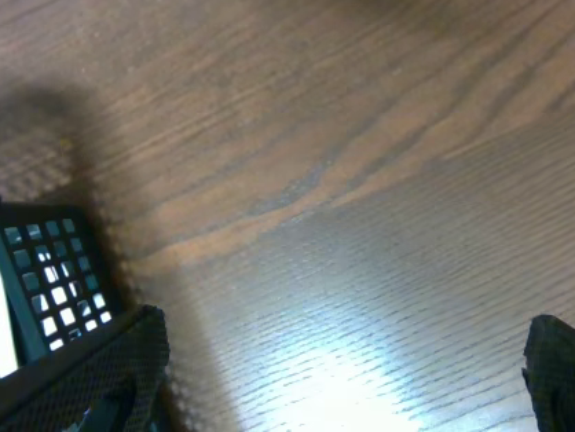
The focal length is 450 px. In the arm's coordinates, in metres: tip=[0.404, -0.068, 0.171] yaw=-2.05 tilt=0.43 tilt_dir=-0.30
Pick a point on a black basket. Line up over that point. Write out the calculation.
Black basket: pixel (61, 292)
Where the gripper would land: (368, 237)
Gap right in the image ≈ -0.164 m
Gap up in the image ≈ -0.028 m
Image right, in the arm's axes = (cos(yaw), sin(yaw)) = (cos(-2.05), sin(-2.05)) = (-0.461, -0.887)
Image up, in the arm's axes = (-sin(yaw), cos(yaw)) = (0.887, -0.461)
Move = gap right × image right + gap up × image up = -0.164 × (-0.461, -0.887) + (-0.028) × (0.887, -0.461) = (0.051, 0.158) m
Goal = tip + move = (0.404, -0.068) + (0.051, 0.158) = (0.455, 0.090) m
Length of the move = √(0.051² + 0.158²) = 0.166 m
Already lined up (within 0.02 m)? 0.166 ≥ 0.02, so no
